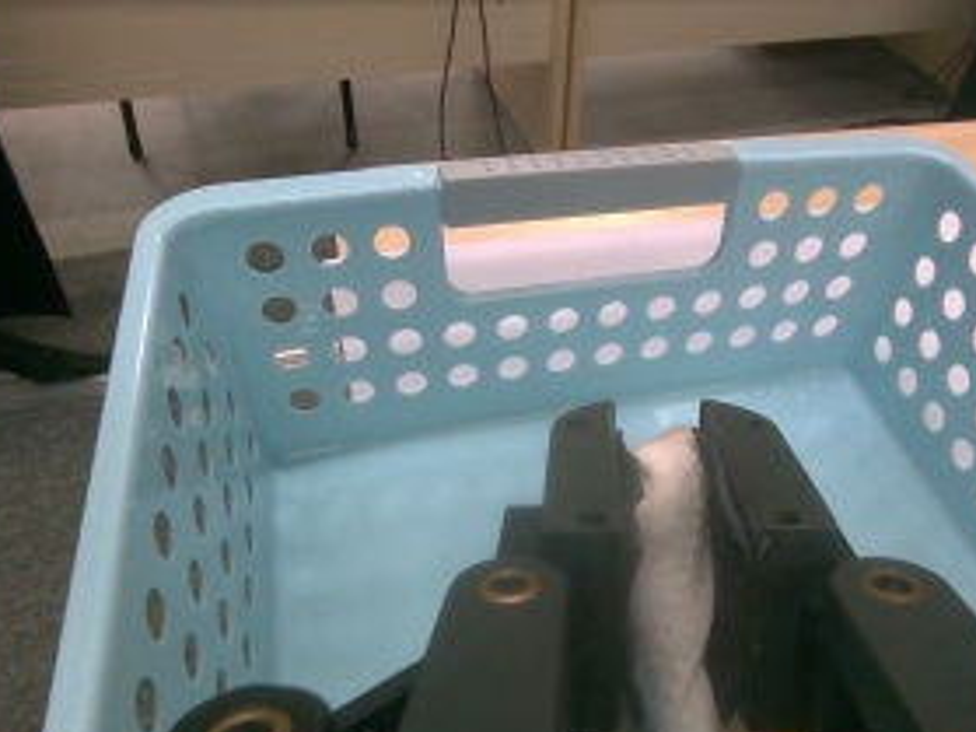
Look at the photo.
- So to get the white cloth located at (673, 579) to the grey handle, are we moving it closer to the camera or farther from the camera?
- farther
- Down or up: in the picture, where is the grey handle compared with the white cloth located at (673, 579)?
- up
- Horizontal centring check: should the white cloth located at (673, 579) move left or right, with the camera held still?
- left
